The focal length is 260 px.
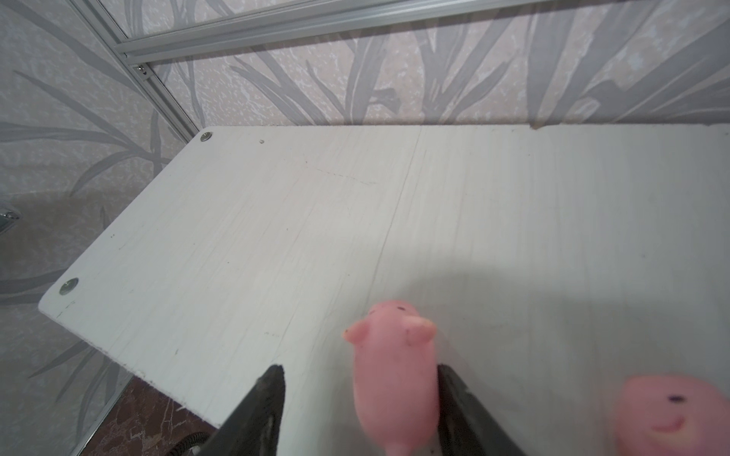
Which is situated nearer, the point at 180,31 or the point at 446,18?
the point at 446,18

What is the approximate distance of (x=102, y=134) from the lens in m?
0.496

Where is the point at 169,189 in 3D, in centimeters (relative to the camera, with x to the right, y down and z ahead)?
(-16.5, -3.3, 22.9)

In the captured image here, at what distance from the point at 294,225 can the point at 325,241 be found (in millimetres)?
27

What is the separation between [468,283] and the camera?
0.118 metres

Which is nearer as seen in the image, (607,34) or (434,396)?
(434,396)

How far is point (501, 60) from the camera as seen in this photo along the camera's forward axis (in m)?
0.300

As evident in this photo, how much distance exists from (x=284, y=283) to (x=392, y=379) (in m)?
0.082

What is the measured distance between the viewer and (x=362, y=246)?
144mm

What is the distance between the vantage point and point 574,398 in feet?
0.287

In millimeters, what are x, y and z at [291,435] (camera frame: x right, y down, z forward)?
(-25, 77, 102)

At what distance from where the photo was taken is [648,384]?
7.5cm

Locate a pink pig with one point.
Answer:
(394, 371)

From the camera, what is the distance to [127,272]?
181 mm

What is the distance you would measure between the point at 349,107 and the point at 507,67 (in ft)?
0.741

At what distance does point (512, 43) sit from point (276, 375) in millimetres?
368

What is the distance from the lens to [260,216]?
17.9 centimetres

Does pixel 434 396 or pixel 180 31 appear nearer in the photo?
pixel 434 396
